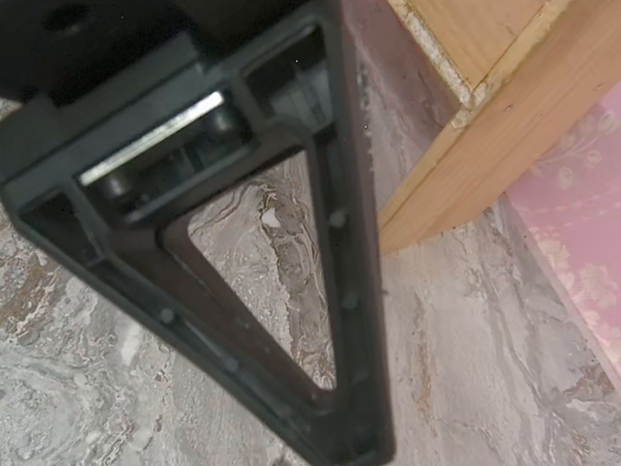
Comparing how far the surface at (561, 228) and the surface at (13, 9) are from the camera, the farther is the surface at (561, 228).
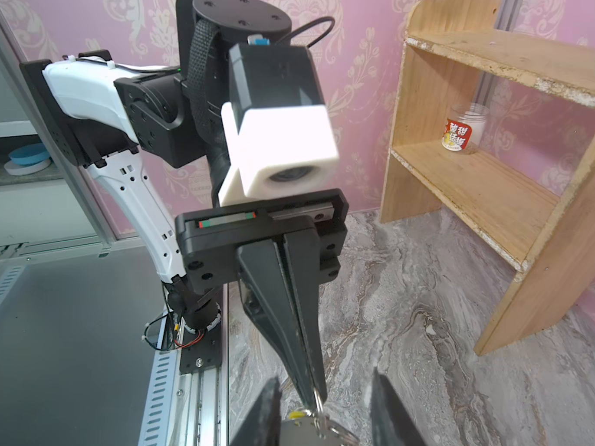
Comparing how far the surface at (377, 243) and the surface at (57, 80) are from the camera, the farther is the surface at (377, 243).
